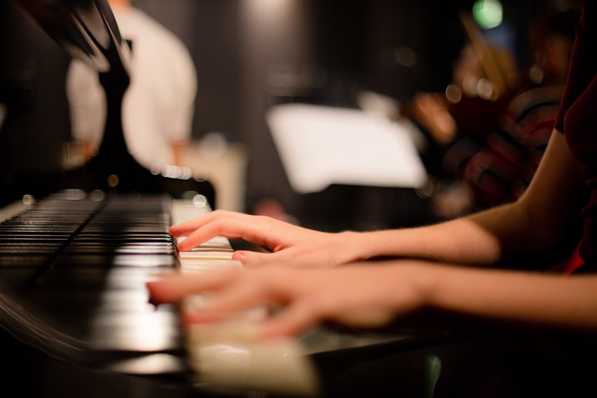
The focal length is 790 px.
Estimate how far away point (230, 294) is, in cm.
47.2
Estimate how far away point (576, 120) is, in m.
0.711
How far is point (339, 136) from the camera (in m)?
2.074
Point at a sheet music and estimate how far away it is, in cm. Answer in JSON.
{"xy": [344, 148], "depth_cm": 203.6}
